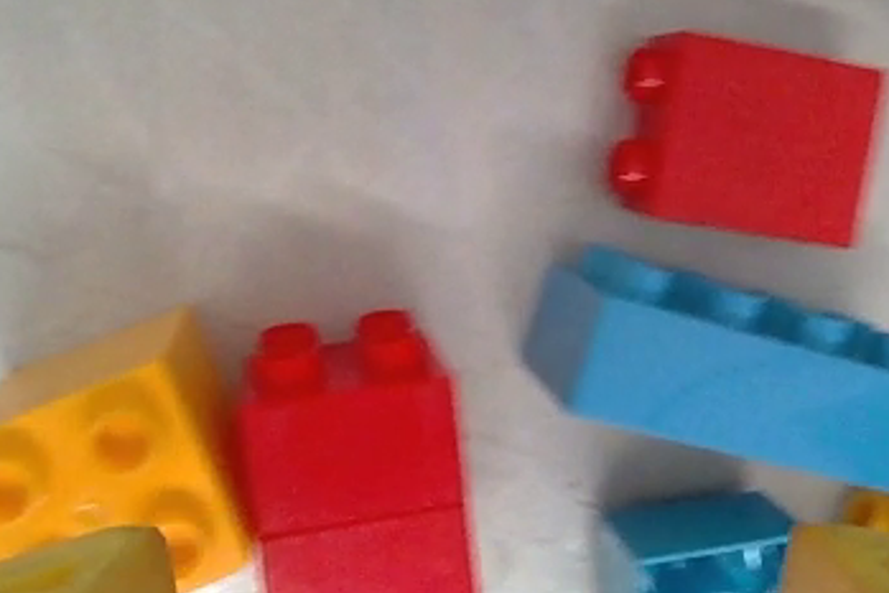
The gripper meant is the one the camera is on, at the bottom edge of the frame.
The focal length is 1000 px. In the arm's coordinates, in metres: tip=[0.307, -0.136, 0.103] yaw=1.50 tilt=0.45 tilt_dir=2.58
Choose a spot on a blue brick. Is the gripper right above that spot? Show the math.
Blue brick: at (661, 352)
Going straight down, the gripper lands at: (390, 427)
Gap right in the image ≈ 0.041 m
Gap up in the image ≈ 0.009 m
Image right, in the arm's axes = (cos(yaw), sin(yaw)) = (cos(1.50), sin(1.50)) = (0.071, 0.997)
Image up, in the arm's axes = (-sin(yaw), cos(yaw)) = (-0.997, 0.071)
Move = gap right · image right + gap up · image up = 0.041 · (0.071, 0.997) + 0.009 · (-0.997, 0.071) = (-0.006, 0.042) m
New position = tip + move = (0.307, -0.136) + (-0.006, 0.042) = (0.301, -0.094) m
Distance to move = √((-0.006)² + 0.042²) = 0.042 m
Lined up (within 0.02 m)? 0.042 ≥ 0.02, so no
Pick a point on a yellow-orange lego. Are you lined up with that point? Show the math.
Yellow-orange lego: at (100, 436)
Going straight down, the gripper lands at: (390, 427)
Gap right in the image ≈ -0.038 m
Gap up in the image ≈ 0.003 m
Image right, in the arm's axes = (cos(yaw), sin(yaw)) = (cos(1.50), sin(1.50)) = (0.071, 0.997)
Image up, in the arm's axes = (-sin(yaw), cos(yaw)) = (-0.997, 0.071)
Move = gap right · image right + gap up · image up = -0.038 · (0.071, 0.997) + 0.003 · (-0.997, 0.071) = (-0.006, -0.038) m
New position = tip + move = (0.307, -0.136) + (-0.006, -0.038) = (0.301, -0.174) m
Distance to move = √((-0.006)² + (-0.038)²) = 0.038 m
Lined up (within 0.02 m)? 0.038 ≥ 0.02, so no
